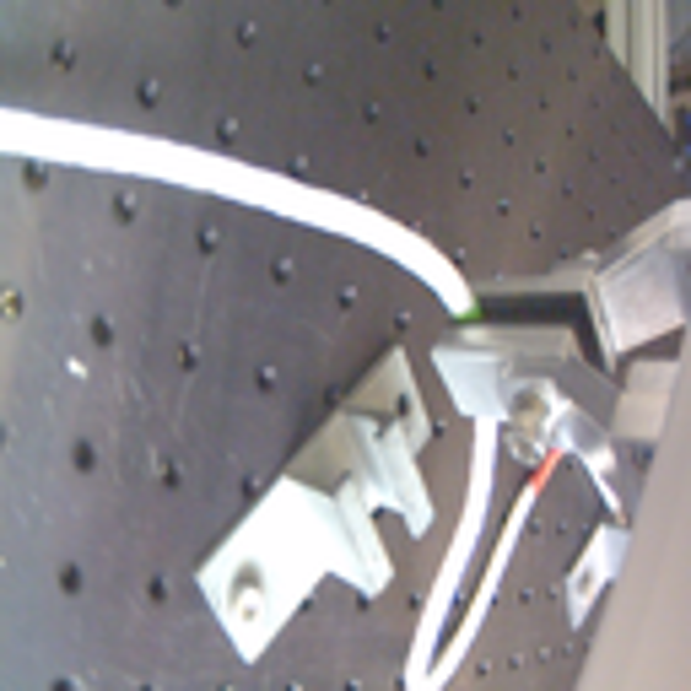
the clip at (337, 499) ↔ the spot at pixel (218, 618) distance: 45 millimeters
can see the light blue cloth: false
